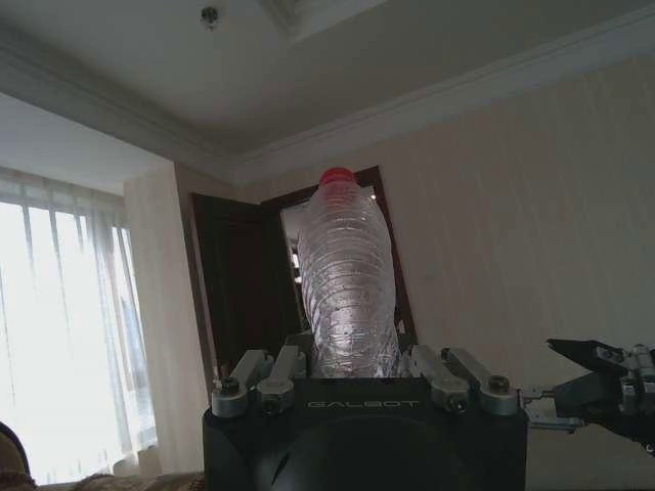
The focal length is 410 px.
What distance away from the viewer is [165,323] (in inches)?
87.07

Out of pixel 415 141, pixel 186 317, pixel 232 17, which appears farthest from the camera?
pixel 415 141

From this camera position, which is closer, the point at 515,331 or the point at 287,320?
the point at 515,331

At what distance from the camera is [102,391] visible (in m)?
2.337

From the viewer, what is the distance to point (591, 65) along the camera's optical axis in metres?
2.175

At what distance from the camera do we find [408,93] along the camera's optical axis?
2.451 metres

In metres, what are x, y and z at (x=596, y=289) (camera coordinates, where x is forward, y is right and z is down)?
(2.117, 1.410, 0.215)

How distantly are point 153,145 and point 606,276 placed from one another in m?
2.502

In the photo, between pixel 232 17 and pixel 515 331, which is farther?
pixel 515 331

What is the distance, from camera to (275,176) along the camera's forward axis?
286.0 cm

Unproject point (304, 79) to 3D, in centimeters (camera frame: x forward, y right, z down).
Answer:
(214.9, -13.4, -91.0)

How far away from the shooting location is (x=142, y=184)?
7.732ft

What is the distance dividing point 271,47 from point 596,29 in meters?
1.719

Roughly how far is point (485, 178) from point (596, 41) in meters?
0.907

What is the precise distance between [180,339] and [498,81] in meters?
2.306

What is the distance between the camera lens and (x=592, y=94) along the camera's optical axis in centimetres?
216.8

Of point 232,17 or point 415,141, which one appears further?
point 415,141

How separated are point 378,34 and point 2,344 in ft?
7.853

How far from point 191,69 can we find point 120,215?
134.0 centimetres

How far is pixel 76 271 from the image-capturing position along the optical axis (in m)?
2.366

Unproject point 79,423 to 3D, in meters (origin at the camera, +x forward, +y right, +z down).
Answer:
(2.155, -1.351, 0.944)

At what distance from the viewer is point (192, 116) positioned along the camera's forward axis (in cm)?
231.7

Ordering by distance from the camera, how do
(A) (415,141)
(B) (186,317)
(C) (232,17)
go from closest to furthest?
(C) (232,17)
(B) (186,317)
(A) (415,141)
